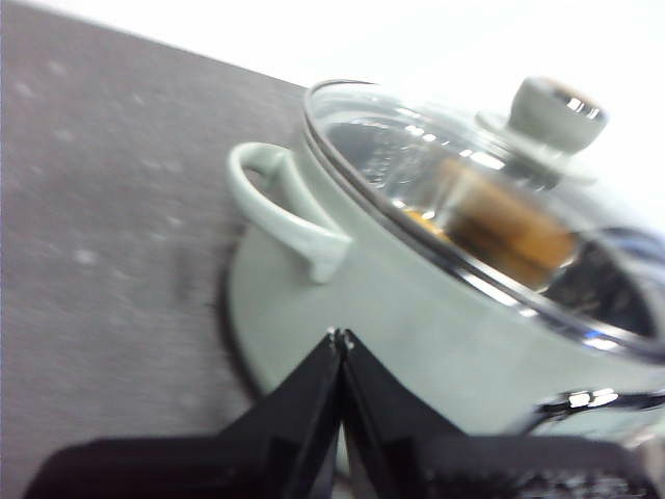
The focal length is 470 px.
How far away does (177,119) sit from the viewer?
497 mm

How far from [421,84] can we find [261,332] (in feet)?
2.300

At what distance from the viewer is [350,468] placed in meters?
0.109

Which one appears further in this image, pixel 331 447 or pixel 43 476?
pixel 331 447

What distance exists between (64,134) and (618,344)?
1.353 ft

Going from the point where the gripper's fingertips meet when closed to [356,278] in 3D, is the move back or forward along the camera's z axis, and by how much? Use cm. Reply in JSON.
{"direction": "forward", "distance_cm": 6.3}

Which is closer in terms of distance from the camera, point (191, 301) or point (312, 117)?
point (312, 117)

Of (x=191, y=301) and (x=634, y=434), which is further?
(x=191, y=301)

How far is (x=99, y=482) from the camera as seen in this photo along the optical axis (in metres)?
0.052

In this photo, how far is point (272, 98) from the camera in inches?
26.32

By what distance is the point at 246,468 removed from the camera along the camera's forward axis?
5.3 centimetres

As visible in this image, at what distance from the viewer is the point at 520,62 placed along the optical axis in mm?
841

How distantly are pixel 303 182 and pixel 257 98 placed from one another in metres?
0.468

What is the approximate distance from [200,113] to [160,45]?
0.198m

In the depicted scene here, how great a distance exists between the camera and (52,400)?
21.9 cm

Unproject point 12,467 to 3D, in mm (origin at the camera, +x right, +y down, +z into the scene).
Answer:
(-133, 88, 191)

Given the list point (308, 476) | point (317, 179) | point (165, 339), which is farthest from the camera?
point (165, 339)

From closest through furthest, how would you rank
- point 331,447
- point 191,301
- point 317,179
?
point 331,447 → point 317,179 → point 191,301

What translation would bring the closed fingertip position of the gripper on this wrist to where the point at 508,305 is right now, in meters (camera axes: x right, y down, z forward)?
(0.061, -0.007, 0.038)

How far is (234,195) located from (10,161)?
0.237m

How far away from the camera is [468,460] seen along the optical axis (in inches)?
2.12

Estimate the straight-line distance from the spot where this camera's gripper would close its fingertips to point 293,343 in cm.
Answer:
9.7

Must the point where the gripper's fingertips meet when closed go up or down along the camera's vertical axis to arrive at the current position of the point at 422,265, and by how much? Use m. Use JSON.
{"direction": "up", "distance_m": 0.021}

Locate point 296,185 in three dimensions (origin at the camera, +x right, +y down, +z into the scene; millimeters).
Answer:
(-20, -30, 218)

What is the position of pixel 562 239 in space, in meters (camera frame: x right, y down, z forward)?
(0.148, -0.007, 0.315)

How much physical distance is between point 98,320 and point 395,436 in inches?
9.20

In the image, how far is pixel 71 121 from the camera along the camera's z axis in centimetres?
40.8
